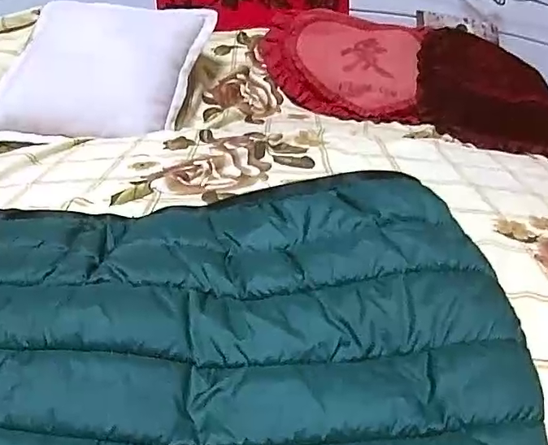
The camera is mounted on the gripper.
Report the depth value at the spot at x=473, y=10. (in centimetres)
120.7
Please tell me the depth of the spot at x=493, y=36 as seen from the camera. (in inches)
48.6
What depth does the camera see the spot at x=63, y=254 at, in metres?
0.258
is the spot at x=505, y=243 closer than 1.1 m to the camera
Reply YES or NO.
YES
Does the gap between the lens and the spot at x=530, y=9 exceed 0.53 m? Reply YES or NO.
YES
